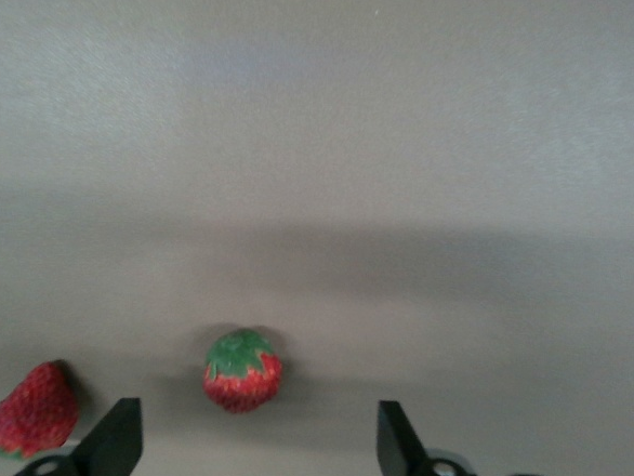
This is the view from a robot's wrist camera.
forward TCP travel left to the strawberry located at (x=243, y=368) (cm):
0.7
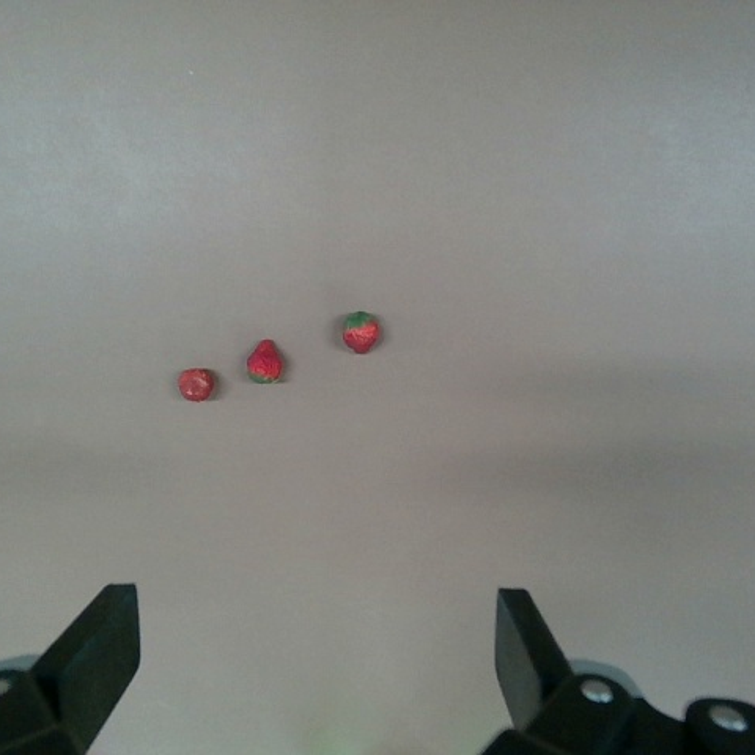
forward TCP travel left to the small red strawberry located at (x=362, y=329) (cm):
38.2
